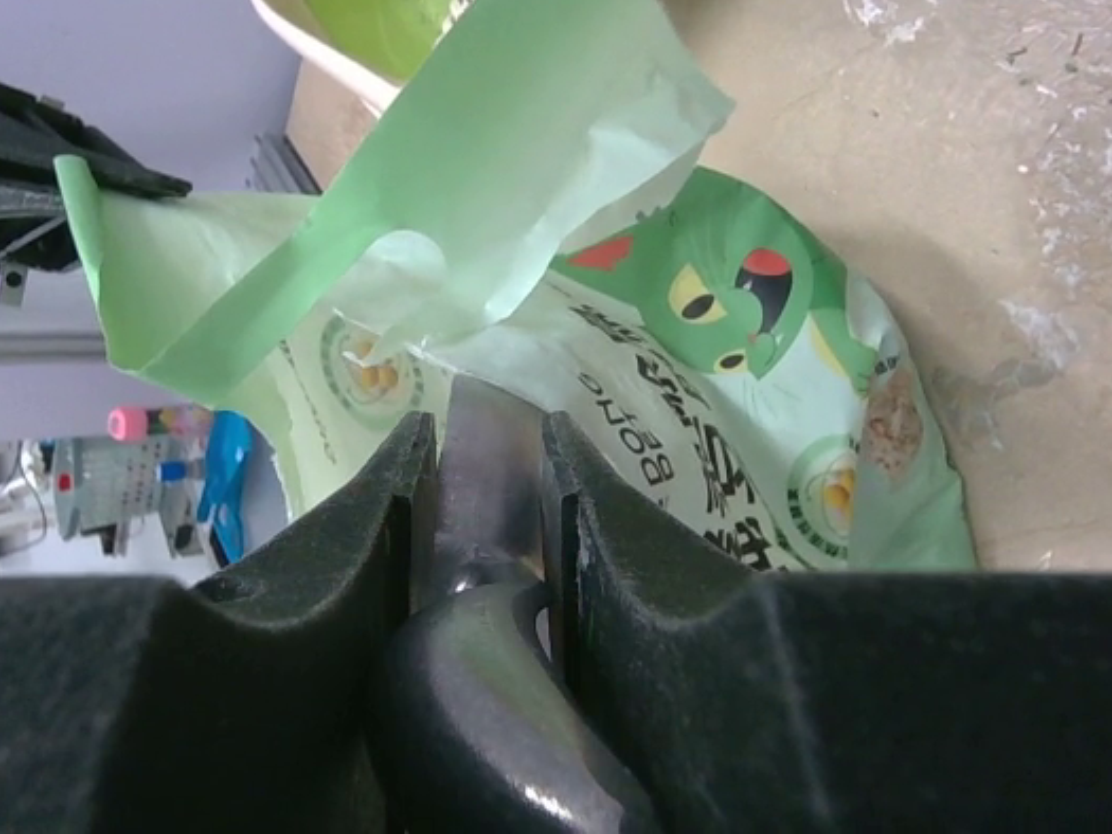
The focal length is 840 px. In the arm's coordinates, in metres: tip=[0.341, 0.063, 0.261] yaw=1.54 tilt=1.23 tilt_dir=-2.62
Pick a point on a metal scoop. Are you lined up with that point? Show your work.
Metal scoop: at (496, 477)
Spot straight below the gripper: (1085, 393)
Offset right in the image ≈ 0.018 m (as if seen from straight overhead; perspective puts the point's pixel left of the landing spot)
Offset up in the image ≈ -0.007 m
Image right, in the arm's axes = (cos(yaw), sin(yaw)) = (cos(1.54), sin(1.54)) = (0.031, 1.000)
Image up, in the arm's axes = (-sin(yaw), cos(yaw)) = (-1.000, 0.031)
Move = offset right × image right + offset up × image up = 0.018 × (0.031, 1.000) + (-0.007) × (-1.000, 0.031) = (0.008, 0.018) m
New position = tip + move = (0.341, 0.063) + (0.008, 0.018) = (0.349, 0.081) m
Distance to move = √(0.008² + 0.018²) = 0.01970 m
Lined up (within 0.02 m)? 0.01970 < 0.02, so yes
